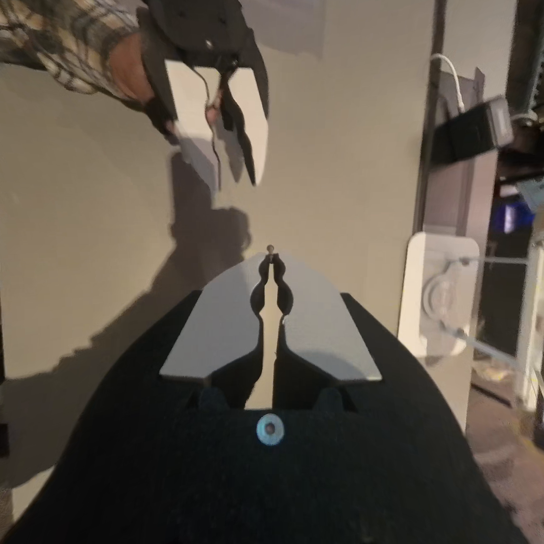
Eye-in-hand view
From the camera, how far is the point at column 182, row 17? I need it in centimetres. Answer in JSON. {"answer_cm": 16.5}
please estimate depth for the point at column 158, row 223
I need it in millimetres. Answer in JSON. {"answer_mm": 300}
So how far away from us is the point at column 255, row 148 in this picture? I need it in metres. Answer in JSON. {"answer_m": 0.200}
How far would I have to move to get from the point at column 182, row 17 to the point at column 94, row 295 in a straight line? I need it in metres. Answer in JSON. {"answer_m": 0.294}
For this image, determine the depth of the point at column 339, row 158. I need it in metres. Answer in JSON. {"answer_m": 0.355}
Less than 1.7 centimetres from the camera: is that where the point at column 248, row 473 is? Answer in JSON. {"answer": false}
